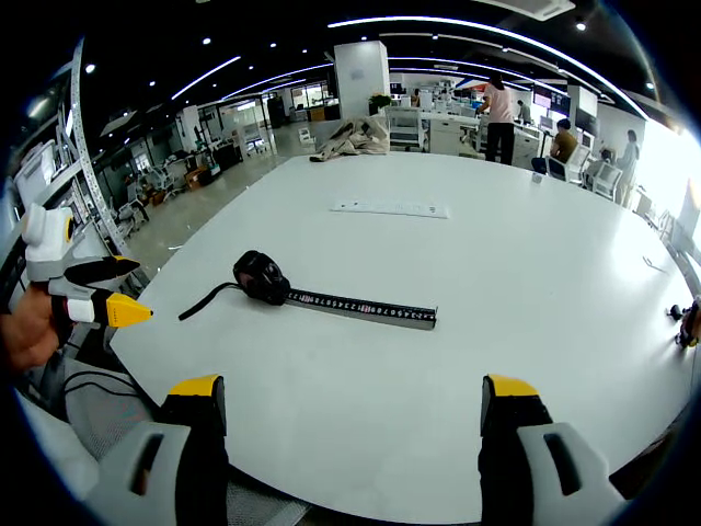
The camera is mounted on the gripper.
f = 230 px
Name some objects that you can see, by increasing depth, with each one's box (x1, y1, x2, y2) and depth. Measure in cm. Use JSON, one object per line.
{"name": "black tape measure", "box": [179, 251, 437, 330], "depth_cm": 33.4}
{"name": "white ruler", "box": [331, 199, 449, 219], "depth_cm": 55.7}
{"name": "beige cloth", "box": [310, 117, 390, 162], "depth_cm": 105.6}
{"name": "white office chair", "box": [386, 107, 424, 148], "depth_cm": 255.4}
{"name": "green potted plant", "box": [369, 93, 391, 115], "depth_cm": 296.6}
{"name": "cardboard box", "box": [185, 168, 207, 191], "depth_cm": 355.9}
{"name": "white office chair", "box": [243, 123, 267, 157], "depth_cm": 463.2}

